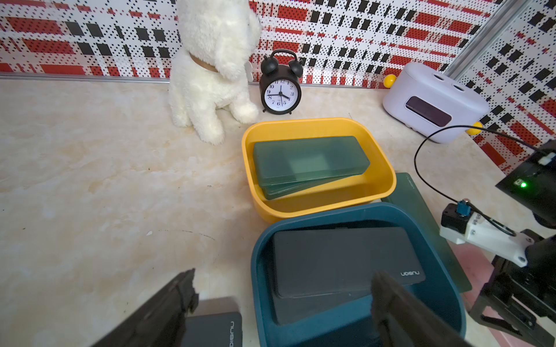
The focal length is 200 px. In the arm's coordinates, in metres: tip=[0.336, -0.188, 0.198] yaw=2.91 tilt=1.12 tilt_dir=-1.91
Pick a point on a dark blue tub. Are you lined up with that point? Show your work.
Dark blue tub: pixel (340, 327)
Going straight down, the gripper lands at: (255, 303)
Error right in the image ≈ 0.114 m
Error up in the image ≈ -0.019 m
Image right, in the arm's axes = (cos(yaw), sin(yaw)) = (cos(2.91), sin(2.91)) = (-0.973, 0.230)
Image up, in the arm's axes = (-sin(yaw), cos(yaw)) = (-0.230, -0.973)
Move = error right · image right + error up · image up = 0.114 · (-0.973, 0.230) + (-0.019) · (-0.230, -0.973) = (-0.107, 0.045) m
Goal = tip + move = (0.336, -0.188) + (-0.107, 0.045) = (0.229, -0.143) m
Length of the move = √((-0.107)² + 0.045²) = 0.116 m
Lined up (within 0.02 m)? 0.116 ≥ 0.02, so no
